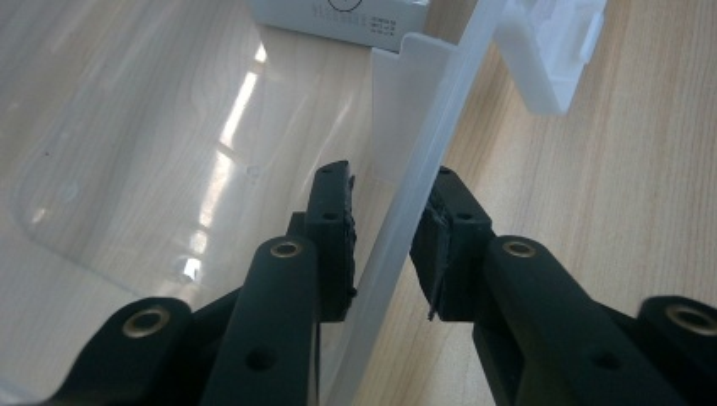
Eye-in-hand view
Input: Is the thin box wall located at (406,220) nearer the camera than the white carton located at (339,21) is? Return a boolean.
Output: true
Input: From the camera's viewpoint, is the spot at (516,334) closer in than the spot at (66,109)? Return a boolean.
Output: true
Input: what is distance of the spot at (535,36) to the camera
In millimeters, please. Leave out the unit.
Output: 100
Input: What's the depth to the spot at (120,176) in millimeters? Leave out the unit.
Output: 178
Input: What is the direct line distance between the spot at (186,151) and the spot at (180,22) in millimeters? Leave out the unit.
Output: 78
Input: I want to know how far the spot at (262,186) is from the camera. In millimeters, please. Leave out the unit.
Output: 174
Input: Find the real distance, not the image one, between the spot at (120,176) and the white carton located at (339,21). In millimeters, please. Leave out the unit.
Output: 131
